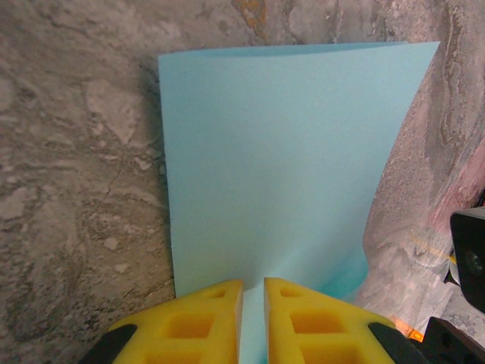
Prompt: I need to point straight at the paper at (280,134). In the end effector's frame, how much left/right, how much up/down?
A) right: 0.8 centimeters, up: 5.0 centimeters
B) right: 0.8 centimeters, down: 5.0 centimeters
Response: A

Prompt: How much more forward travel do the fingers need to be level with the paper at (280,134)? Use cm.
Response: 0.6 centimeters

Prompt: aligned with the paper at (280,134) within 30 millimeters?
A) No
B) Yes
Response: A

